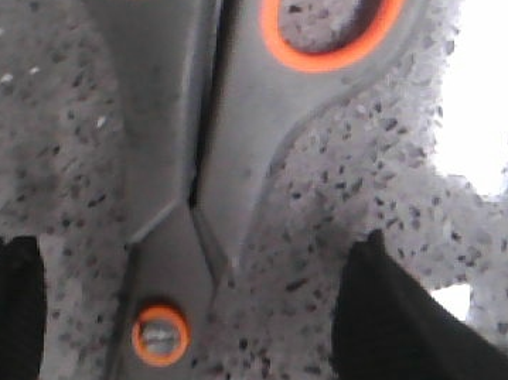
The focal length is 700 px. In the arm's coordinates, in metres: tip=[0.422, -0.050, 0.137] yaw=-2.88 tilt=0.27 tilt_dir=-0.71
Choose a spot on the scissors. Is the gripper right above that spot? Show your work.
Scissors: at (194, 108)
Spot straight below the gripper: (199, 269)
Error right in the picture ≈ -0.002 m
Error up in the picture ≈ 0.028 m
Picture right, in the arm's axes = (cos(yaw), sin(yaw)) = (cos(-2.88), sin(-2.88)) = (-0.966, -0.259)
Picture up, in the arm's axes = (-sin(yaw), cos(yaw)) = (0.259, -0.966)
Move = error right × picture right + error up × picture up = -0.002 × (-0.966, -0.259) + 0.028 × (0.259, -0.966) = (0.009, -0.027) m
Goal = tip + move = (0.422, -0.050) + (0.009, -0.027) = (0.431, -0.077) m
Distance to move = √(0.009² + (-0.027)²) = 0.028 m
Lined up (within 0.02 m)? 0.028 ≥ 0.02, so no
